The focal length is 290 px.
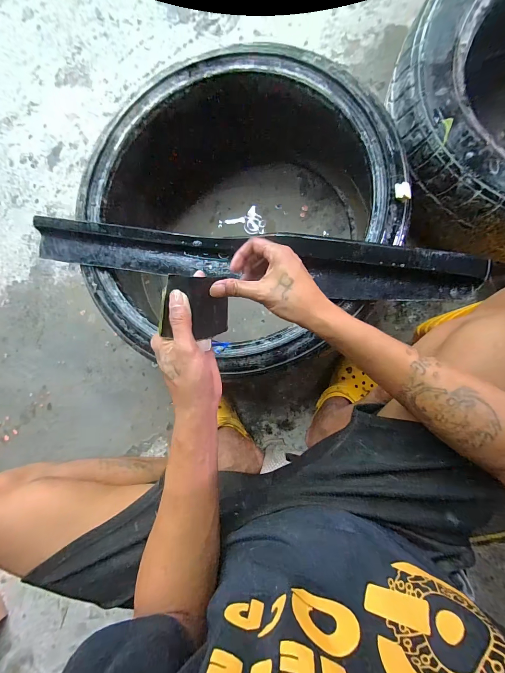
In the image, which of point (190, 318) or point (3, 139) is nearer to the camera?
point (190, 318)

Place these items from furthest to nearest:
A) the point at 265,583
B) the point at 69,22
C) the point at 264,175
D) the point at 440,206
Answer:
the point at 69,22
the point at 264,175
the point at 440,206
the point at 265,583

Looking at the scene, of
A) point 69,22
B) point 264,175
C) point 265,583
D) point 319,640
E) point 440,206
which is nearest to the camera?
point 319,640

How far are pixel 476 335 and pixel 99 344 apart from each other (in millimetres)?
854

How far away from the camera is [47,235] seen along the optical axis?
1.864 feet

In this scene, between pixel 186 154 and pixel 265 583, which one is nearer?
pixel 265 583

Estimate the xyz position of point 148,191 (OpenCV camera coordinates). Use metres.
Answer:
(-0.259, -0.358, 0.721)

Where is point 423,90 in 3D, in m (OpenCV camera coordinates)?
(0.288, -0.414, 0.489)

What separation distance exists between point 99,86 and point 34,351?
0.81m

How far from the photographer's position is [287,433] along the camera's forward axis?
725 millimetres

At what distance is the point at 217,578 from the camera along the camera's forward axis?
0.34 meters

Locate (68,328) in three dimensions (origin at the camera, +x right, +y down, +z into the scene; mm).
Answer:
(-536, -25, 849)

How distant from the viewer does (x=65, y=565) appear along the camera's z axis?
39.8cm

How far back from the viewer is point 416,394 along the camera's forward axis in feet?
0.96

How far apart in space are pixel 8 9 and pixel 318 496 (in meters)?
1.66

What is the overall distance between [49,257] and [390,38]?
95.2cm

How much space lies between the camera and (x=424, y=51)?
0.49 m

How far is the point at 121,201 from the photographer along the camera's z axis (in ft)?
2.27

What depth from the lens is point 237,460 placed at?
2.048 ft

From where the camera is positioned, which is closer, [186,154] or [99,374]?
[186,154]

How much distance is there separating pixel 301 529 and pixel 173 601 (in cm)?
15.3

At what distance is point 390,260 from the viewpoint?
0.42 metres

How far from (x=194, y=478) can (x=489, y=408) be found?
302 mm
